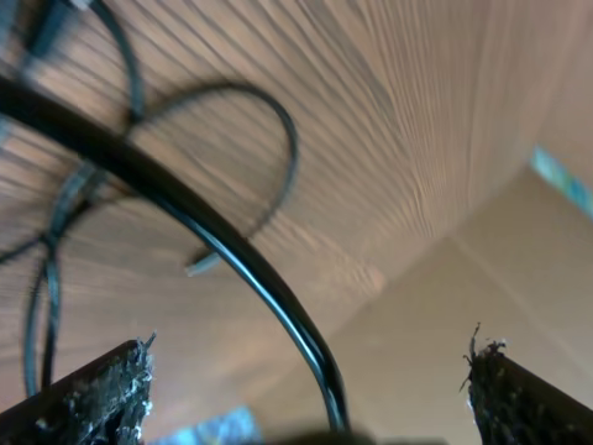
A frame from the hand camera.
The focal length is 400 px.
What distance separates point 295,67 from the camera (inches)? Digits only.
8.6
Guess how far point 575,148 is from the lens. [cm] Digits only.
64.1
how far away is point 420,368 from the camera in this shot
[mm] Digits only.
802
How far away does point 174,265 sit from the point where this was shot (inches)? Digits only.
11.5
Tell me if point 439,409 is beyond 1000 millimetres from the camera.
No.
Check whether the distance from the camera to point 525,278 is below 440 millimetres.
No.
